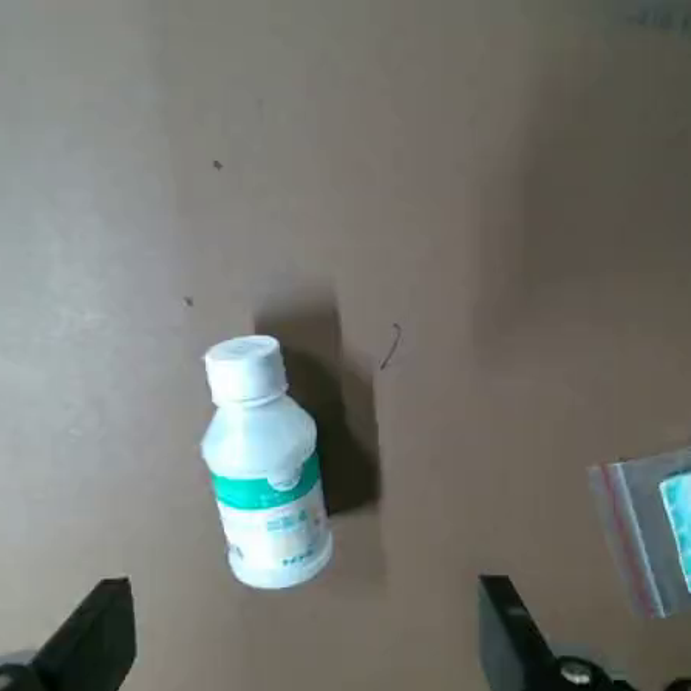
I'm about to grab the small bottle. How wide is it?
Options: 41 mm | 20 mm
41 mm
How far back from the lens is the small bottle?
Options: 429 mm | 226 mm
226 mm
